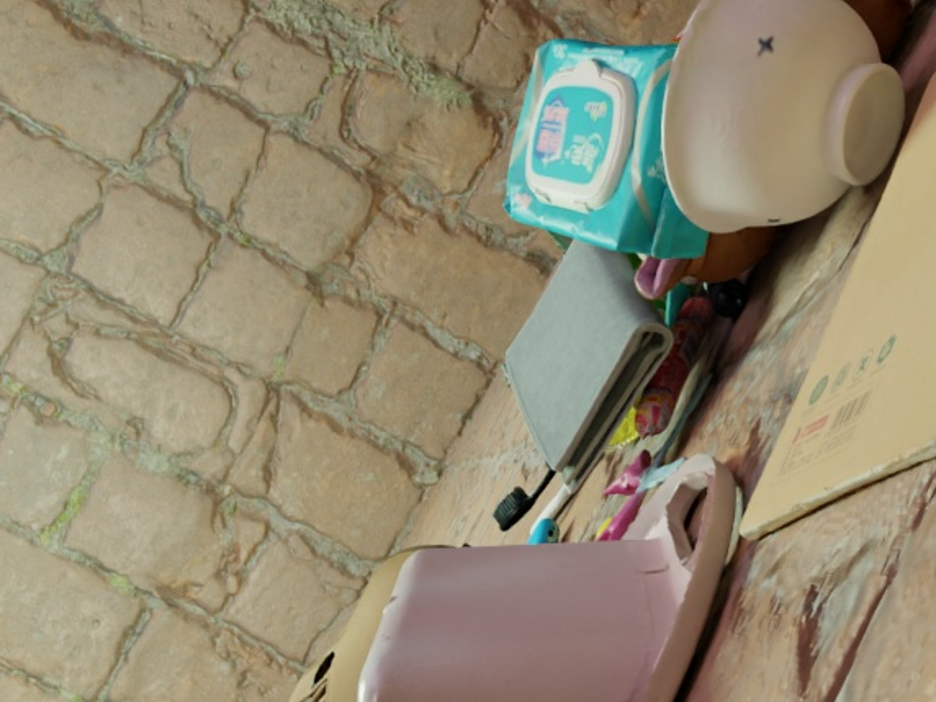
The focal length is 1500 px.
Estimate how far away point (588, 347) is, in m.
0.770
